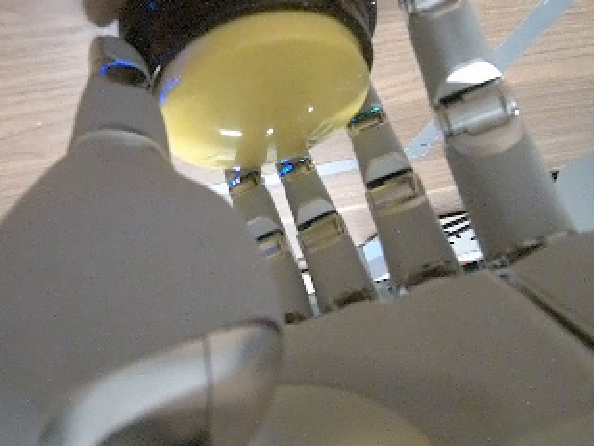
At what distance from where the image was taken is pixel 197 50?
10.4cm

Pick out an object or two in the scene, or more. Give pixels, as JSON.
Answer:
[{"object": "button", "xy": [256, 68]}]

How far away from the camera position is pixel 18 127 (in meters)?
0.16

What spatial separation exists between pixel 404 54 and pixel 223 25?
0.11 metres

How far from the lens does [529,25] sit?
20.1 centimetres

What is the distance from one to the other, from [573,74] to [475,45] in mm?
203

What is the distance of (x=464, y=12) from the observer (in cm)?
10.5

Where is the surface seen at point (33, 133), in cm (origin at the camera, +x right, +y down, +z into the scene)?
(-11.2, -3.5, 16.5)

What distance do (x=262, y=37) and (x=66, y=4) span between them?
0.06 metres

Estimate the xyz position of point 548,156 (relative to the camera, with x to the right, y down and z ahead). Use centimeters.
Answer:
(21.8, -5.6, 41.0)

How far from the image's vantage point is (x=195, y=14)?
0.338ft

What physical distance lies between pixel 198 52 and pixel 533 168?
79 mm

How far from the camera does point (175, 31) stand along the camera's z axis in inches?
4.14

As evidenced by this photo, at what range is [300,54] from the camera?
11.1 centimetres

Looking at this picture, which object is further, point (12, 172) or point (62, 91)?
point (12, 172)

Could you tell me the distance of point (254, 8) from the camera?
0.335 feet
